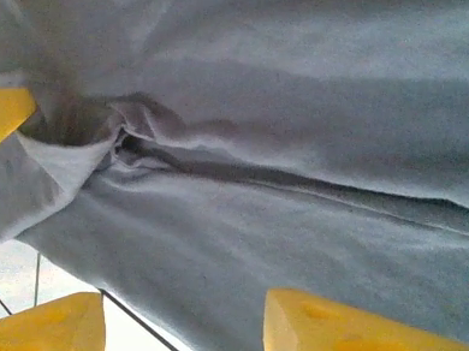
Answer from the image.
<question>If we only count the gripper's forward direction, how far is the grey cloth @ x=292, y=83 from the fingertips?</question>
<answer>About 13.4cm.</answer>
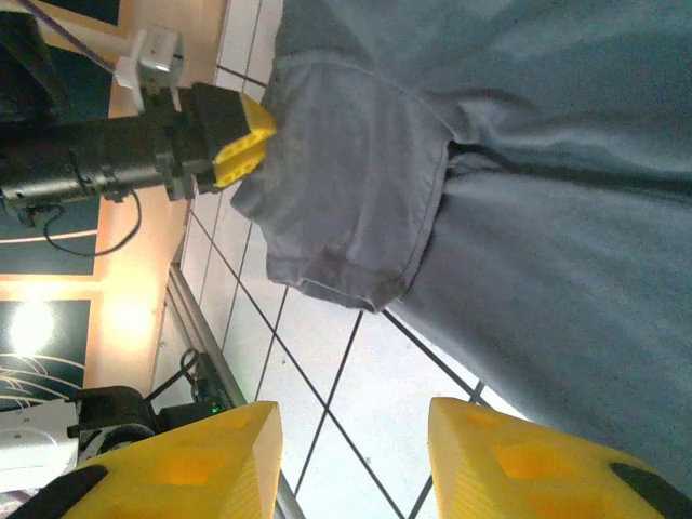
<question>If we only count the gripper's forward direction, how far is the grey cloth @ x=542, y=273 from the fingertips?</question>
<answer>About 10.0cm.</answer>
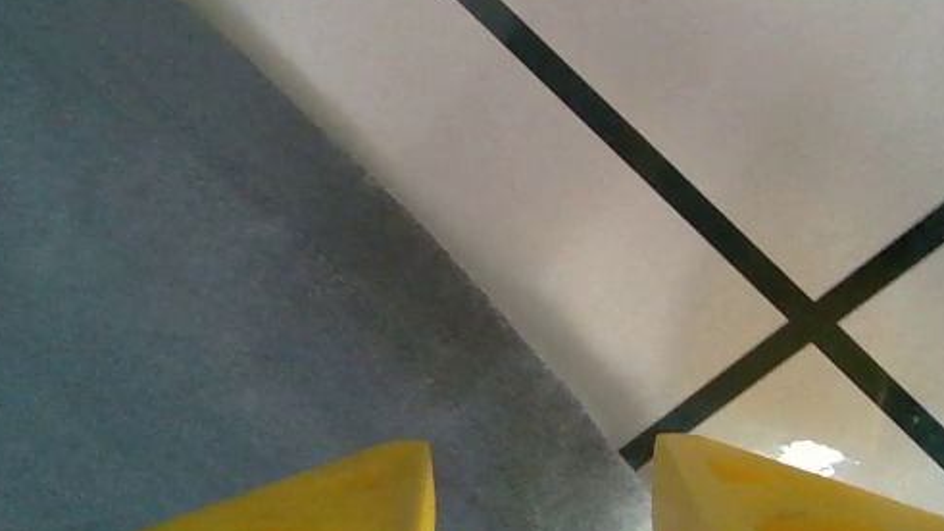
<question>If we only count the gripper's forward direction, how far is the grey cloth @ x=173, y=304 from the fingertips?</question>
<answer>About 3.5cm.</answer>
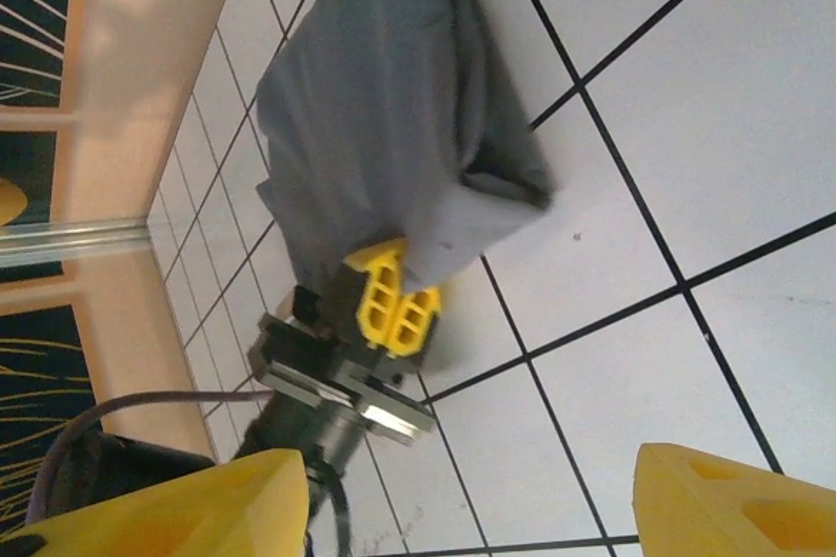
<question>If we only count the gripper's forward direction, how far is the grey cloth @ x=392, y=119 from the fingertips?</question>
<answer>About 23.0cm.</answer>
